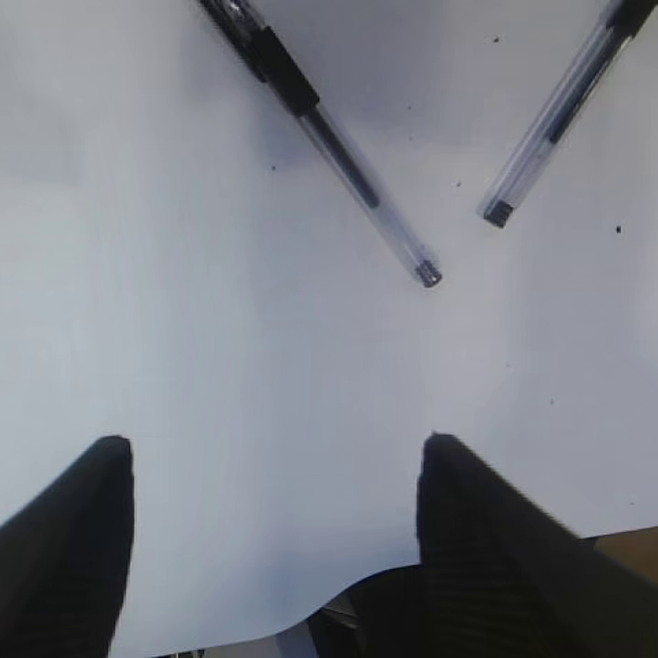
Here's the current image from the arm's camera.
- With respect to the gripper, is the pen at [241, 23] located on the left or on the right?
- Left
- What is the forward (approach-axis) distance from the jaw tips to the pen at [241, 23]? Give it in mm.
- 145 mm
- How much do I need to move up or down, in my own frame, to center the gripper on the pen at [241, 23]? Give it in mm.
- 80 mm up
